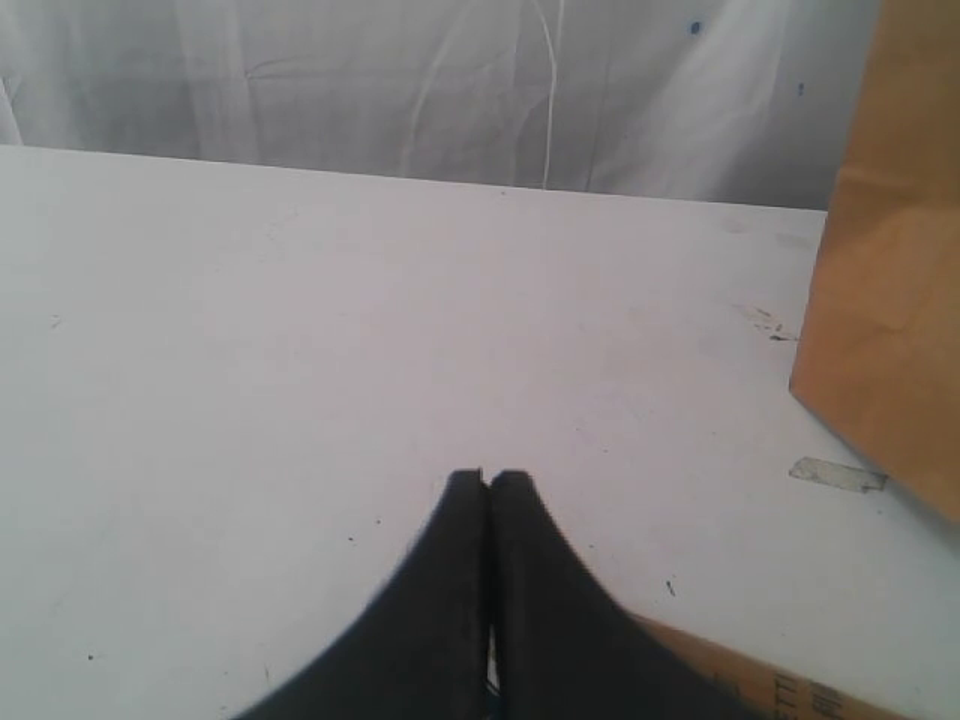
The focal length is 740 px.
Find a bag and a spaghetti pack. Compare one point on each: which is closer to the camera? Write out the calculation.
Bag: pixel (894, 270), depth ≈ 38.4 cm
Spaghetti pack: pixel (750, 683), depth ≈ 26.2 cm
Compare the depths: 26.2 < 38.4
Closer: spaghetti pack
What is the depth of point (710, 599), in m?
0.323
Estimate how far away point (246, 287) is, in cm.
51.7
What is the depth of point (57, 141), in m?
0.804
